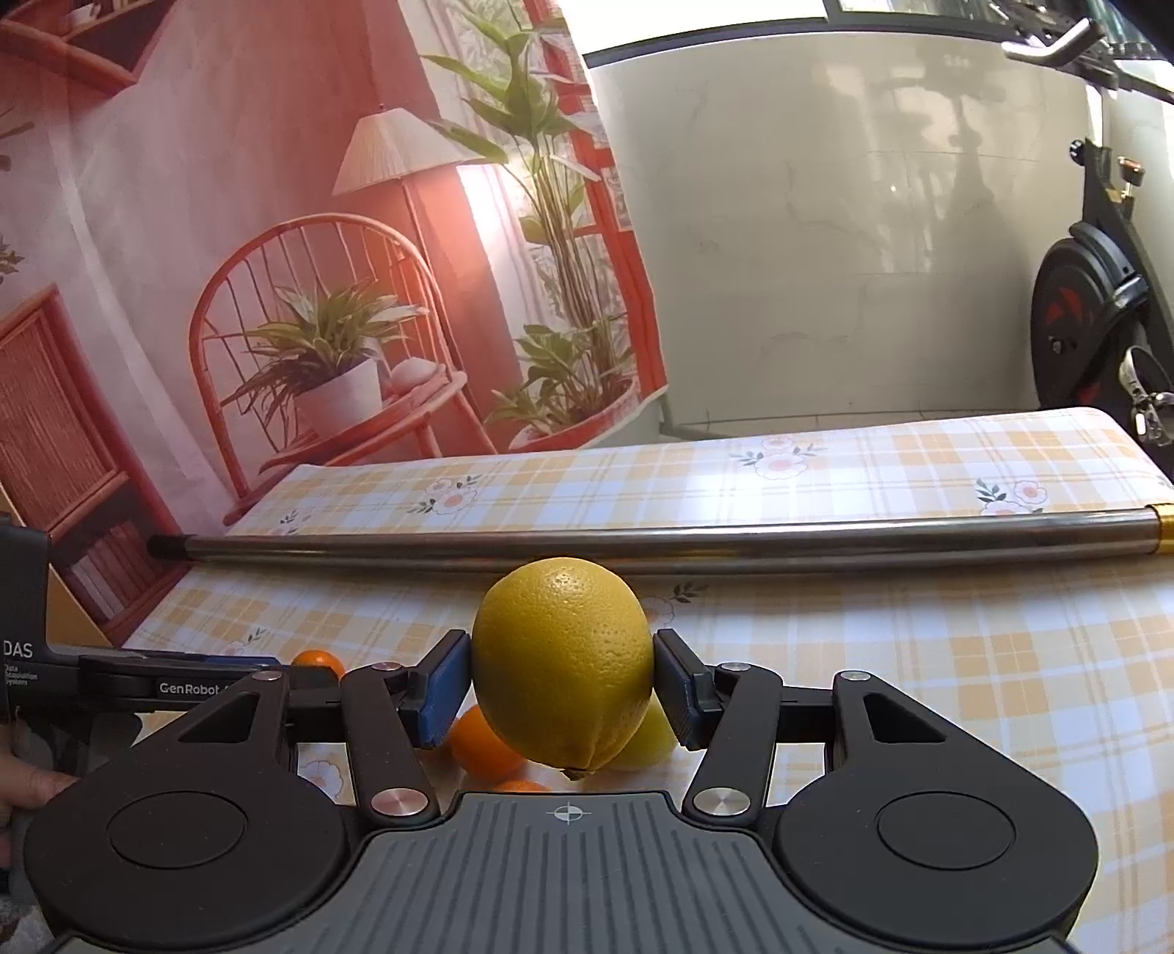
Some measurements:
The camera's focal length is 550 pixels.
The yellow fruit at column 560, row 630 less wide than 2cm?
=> No.
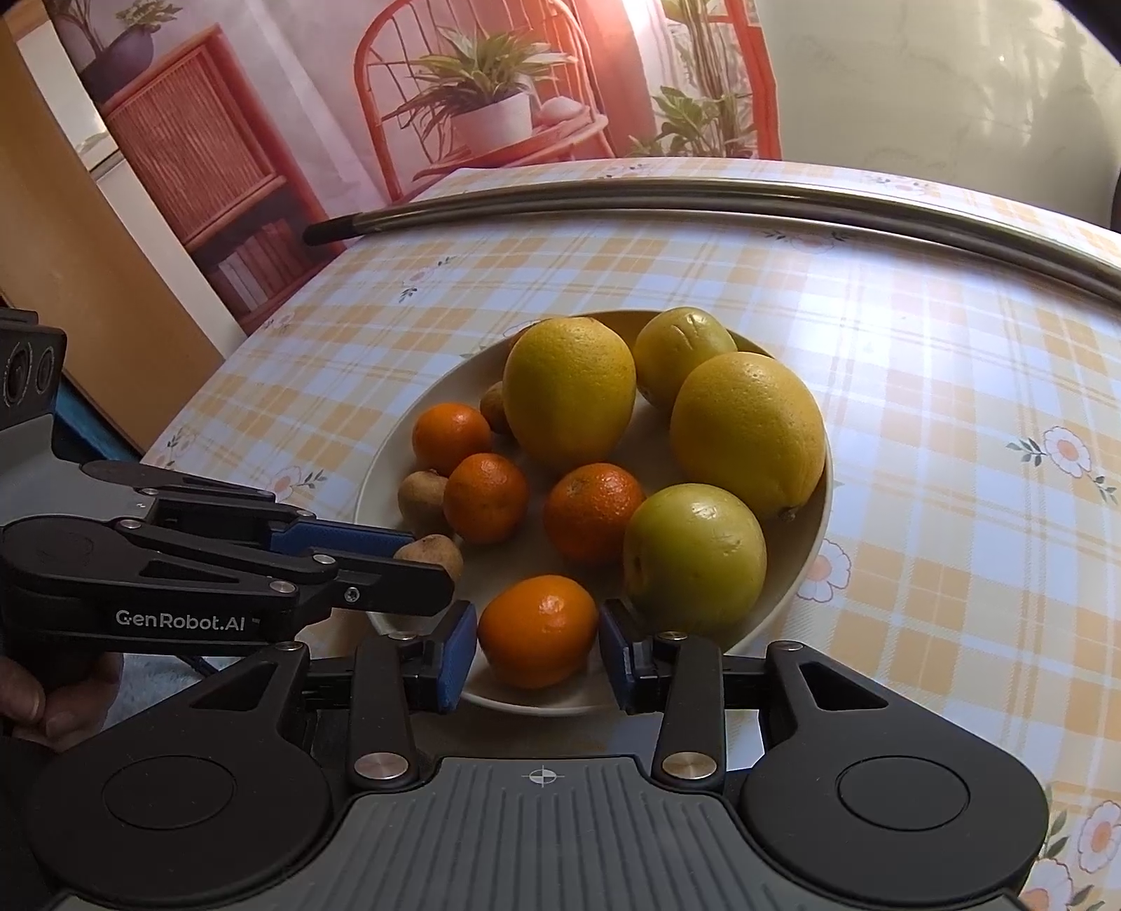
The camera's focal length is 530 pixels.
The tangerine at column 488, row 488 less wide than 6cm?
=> Yes.
